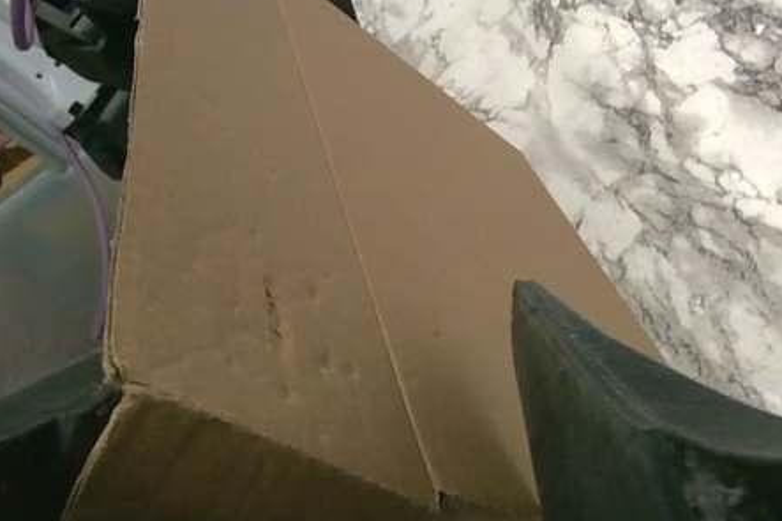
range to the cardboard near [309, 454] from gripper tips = 7 centimetres.
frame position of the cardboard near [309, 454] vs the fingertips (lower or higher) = Lower.
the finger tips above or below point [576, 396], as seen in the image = Above.
